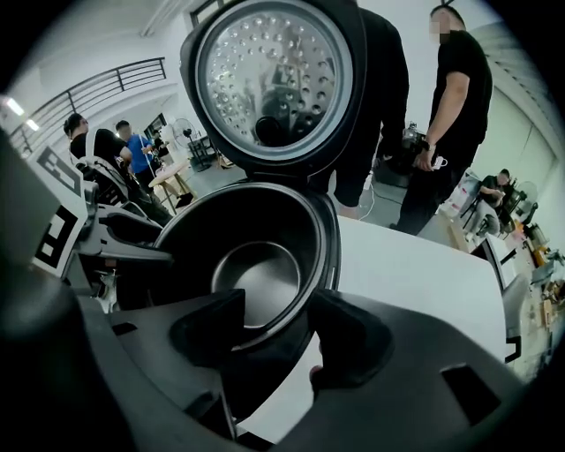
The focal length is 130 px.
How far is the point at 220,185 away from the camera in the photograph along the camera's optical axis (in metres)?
2.273

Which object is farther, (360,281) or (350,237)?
(350,237)

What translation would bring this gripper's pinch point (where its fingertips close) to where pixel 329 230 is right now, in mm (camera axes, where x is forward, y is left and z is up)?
(26, -57, 45)

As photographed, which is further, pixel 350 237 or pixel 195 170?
pixel 195 170

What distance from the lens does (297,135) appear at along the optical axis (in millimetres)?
168

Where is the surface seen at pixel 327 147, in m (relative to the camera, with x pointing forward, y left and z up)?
(0.152, -0.061, 0.096)

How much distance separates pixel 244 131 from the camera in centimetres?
19.3

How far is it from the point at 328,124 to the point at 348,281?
0.305 m

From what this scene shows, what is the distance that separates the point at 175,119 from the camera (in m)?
2.675

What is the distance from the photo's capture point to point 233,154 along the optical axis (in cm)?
22.5

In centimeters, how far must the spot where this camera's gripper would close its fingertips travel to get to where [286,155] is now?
18.1

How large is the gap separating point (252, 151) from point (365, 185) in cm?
194.2

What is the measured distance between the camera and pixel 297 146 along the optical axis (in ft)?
0.582

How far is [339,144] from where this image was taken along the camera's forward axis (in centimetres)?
14.1

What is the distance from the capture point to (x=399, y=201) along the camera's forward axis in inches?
56.38

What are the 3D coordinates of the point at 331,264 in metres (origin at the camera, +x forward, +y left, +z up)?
(0.118, -0.048, -0.039)

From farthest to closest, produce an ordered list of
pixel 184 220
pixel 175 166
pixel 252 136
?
pixel 175 166 > pixel 252 136 > pixel 184 220

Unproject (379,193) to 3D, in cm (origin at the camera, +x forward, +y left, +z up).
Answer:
(157.5, -135.9, 40.5)

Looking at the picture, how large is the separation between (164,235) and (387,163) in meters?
2.341

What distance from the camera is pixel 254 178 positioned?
0.808ft

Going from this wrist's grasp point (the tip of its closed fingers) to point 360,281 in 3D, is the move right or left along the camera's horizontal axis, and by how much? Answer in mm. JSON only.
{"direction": "right", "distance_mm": 192}

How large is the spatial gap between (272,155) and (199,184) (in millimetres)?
2921

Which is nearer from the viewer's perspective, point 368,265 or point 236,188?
point 236,188

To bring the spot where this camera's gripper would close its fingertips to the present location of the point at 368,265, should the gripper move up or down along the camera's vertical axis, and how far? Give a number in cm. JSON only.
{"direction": "down", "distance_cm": 5.3}

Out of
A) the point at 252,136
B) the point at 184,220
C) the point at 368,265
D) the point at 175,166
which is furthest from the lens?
the point at 175,166

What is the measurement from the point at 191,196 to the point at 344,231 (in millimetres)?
1894

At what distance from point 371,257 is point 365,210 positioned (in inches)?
53.58
